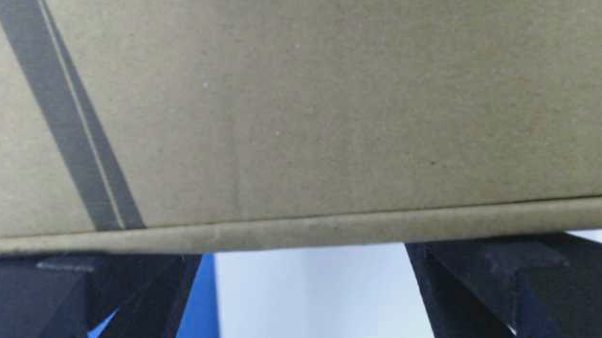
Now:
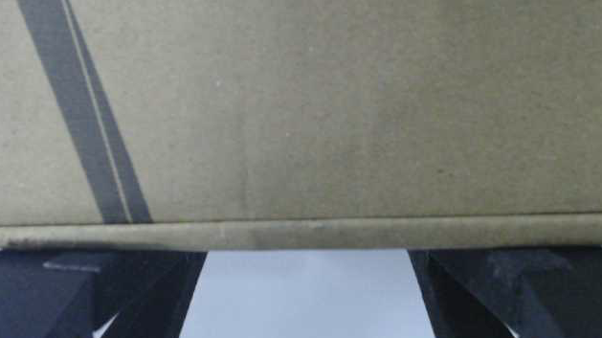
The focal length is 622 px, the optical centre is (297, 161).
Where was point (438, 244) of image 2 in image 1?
on the gripper
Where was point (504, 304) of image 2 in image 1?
on the gripper
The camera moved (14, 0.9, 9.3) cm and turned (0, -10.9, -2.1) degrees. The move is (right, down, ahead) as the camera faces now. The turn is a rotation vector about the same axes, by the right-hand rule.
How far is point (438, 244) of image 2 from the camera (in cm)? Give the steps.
Same point in image 1: it moves with the camera, so can't triangulate
Depth by eye ≈ 9.4 cm
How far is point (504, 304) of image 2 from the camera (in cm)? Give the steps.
Same point in image 1: it moves with the camera, so can't triangulate
Depth by eye ≈ 9.2 cm
